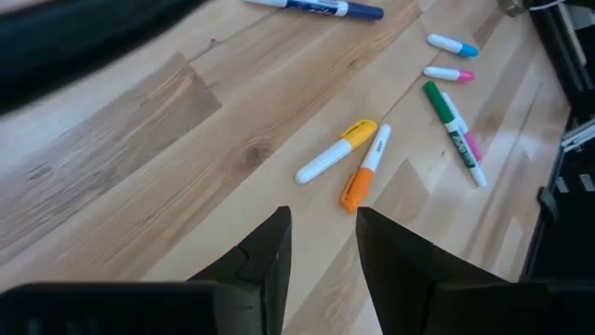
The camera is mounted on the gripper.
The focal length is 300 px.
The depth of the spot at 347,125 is 24.5 cm.
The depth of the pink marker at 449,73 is 32.2 cm.
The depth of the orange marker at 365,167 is 23.7 cm.
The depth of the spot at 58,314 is 3.6 cm.
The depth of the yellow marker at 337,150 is 22.2 cm.
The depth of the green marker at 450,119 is 31.1 cm.
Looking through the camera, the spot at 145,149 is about 16.2 cm away.
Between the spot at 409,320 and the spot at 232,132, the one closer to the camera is the spot at 409,320.
